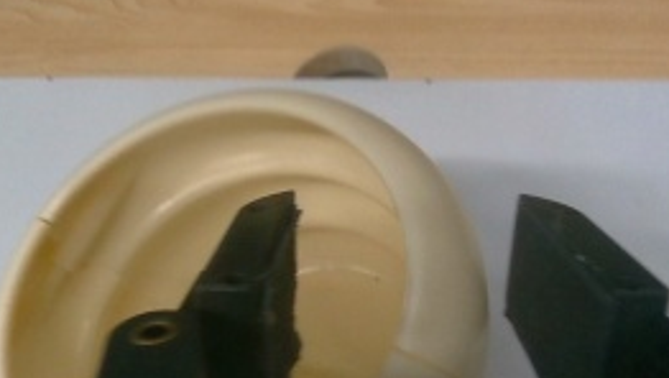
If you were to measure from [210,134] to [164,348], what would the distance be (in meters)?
0.07

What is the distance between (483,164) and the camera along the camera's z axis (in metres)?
0.21

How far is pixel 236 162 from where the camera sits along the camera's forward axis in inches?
5.59

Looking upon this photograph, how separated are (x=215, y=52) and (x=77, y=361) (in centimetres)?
22.6

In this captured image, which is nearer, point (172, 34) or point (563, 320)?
point (563, 320)

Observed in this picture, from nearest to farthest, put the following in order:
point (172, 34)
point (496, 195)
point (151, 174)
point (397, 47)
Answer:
point (151, 174)
point (496, 195)
point (397, 47)
point (172, 34)

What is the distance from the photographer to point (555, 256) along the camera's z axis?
8.3cm

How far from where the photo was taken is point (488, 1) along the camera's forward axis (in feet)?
0.93

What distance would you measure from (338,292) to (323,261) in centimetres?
1.2

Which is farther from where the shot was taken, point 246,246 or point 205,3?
point 205,3

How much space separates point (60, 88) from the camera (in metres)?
0.29

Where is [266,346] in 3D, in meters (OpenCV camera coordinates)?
(-0.009, 0.021, 0.075)

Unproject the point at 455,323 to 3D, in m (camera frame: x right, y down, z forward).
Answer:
(0.021, 0.023, 0.094)

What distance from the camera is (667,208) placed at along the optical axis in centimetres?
18.7

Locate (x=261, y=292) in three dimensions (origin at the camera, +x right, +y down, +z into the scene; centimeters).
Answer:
(-1.0, 1.4, 7.4)

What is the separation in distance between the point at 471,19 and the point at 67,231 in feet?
0.72

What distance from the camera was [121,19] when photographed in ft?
1.12

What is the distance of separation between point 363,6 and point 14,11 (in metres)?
0.24

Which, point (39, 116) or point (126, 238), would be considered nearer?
point (126, 238)

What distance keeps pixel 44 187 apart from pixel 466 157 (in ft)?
0.62

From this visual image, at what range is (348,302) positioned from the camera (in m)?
0.19

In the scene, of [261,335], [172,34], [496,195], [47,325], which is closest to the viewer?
[261,335]

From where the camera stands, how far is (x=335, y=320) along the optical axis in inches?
7.26
